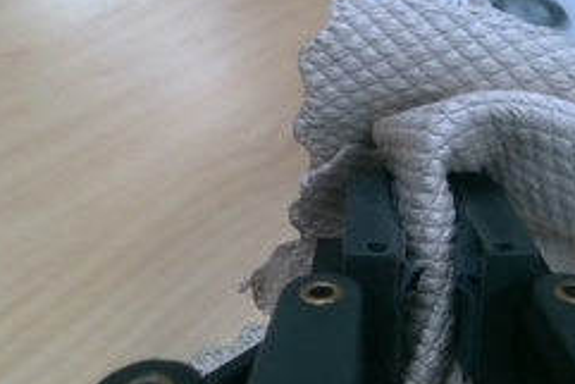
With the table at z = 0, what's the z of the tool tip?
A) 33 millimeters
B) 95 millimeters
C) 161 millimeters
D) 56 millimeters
B)
